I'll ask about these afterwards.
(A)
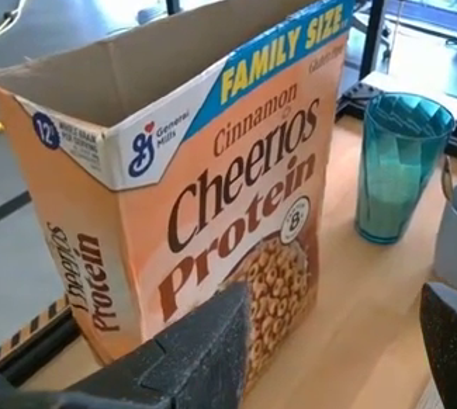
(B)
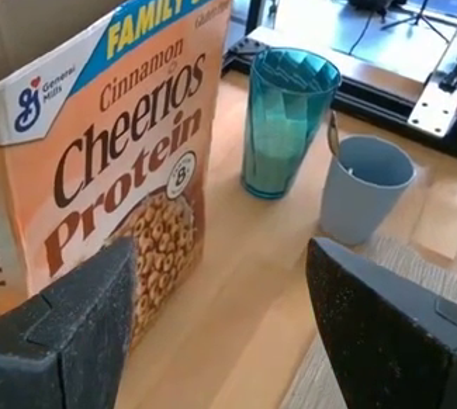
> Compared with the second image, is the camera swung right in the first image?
no
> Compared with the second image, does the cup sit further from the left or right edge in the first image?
left
